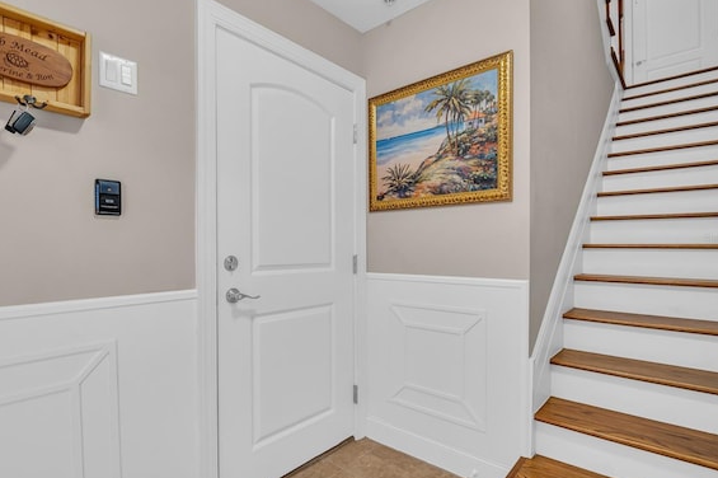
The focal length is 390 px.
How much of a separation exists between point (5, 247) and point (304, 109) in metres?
1.35

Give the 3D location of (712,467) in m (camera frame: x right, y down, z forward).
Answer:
(1.17, 0.76, 1.35)

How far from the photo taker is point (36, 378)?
3.79ft

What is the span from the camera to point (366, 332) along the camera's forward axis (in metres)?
2.33

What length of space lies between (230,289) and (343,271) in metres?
0.72

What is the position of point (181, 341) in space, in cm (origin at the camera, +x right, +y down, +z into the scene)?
(-70, 40, 150)

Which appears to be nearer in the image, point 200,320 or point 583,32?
point 200,320

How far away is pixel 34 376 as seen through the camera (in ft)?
3.78

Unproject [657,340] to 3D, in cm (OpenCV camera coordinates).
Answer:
(133, 45, 180)

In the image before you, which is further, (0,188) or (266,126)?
(266,126)

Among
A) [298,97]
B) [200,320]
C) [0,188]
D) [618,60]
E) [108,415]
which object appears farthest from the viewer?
[618,60]

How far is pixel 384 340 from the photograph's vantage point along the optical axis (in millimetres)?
2250

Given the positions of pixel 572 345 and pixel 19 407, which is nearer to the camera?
pixel 19 407

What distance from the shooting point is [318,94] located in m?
2.07

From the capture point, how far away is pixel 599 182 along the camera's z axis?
8.87 feet

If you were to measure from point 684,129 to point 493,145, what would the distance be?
1.80 metres

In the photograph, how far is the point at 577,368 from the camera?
5.84ft

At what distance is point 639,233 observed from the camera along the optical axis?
2.30 m

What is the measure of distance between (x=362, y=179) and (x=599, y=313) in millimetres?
1438

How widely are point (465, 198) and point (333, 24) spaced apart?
1.22 m

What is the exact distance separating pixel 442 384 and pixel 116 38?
2.04 m

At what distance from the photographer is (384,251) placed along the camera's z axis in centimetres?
227

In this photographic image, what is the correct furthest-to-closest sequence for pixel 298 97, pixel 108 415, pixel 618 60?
1. pixel 618 60
2. pixel 298 97
3. pixel 108 415
